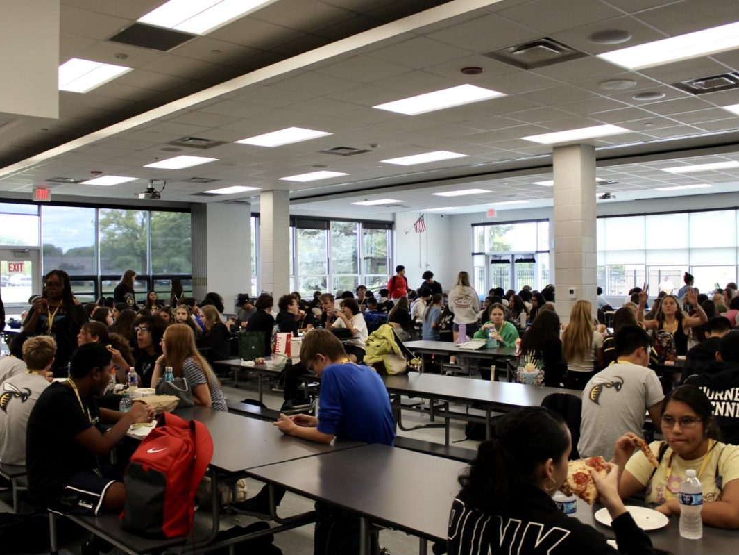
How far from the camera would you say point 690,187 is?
1496 cm

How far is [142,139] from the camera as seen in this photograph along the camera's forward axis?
8.74m

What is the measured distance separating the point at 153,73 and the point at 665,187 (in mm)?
11670

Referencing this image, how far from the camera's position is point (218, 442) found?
3.53 meters

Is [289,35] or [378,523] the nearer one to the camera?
[378,523]

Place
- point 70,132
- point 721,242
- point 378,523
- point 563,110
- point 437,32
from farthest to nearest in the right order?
point 721,242 > point 70,132 > point 563,110 > point 437,32 > point 378,523

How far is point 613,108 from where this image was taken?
7.39m

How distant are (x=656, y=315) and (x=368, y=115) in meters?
3.80

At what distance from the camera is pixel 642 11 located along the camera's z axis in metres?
4.61

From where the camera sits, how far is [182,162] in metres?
10.7

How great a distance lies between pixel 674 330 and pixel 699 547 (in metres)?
5.37

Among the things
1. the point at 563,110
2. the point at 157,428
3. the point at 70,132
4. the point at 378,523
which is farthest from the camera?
the point at 70,132

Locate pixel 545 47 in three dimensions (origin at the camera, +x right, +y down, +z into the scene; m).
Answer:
(1.38, -1.81, 5.37)

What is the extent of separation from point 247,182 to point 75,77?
606 centimetres

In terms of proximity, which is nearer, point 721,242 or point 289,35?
point 289,35

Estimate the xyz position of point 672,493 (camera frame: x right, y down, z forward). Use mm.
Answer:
(1099, 784, 2468)

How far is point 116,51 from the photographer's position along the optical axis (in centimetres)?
610

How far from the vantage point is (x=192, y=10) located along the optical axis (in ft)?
17.1

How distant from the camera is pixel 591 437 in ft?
11.6

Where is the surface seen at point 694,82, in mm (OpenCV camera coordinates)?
(3083, -1851, 6447)

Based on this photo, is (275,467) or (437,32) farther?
(437,32)

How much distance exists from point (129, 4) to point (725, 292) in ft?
35.7

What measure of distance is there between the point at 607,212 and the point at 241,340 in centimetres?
1349
